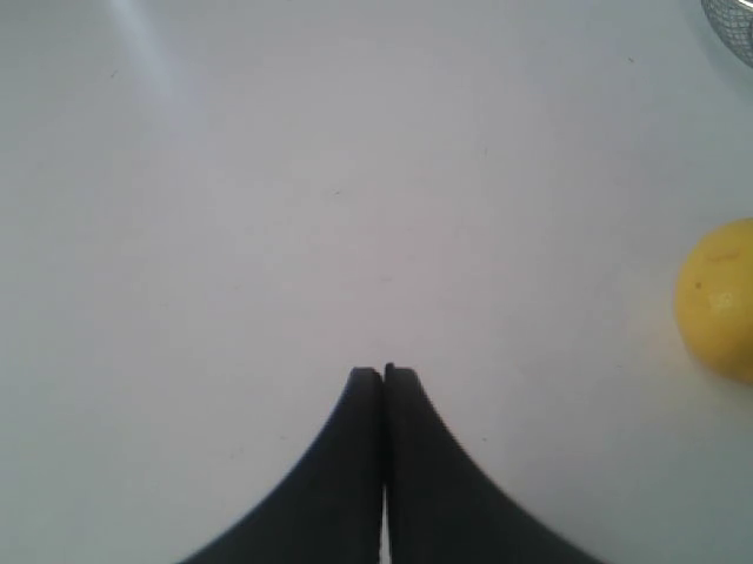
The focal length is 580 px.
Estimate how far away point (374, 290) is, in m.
0.271
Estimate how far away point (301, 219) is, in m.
0.310
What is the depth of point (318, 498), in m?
0.072
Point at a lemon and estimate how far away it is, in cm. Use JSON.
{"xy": [714, 281], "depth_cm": 19.9}
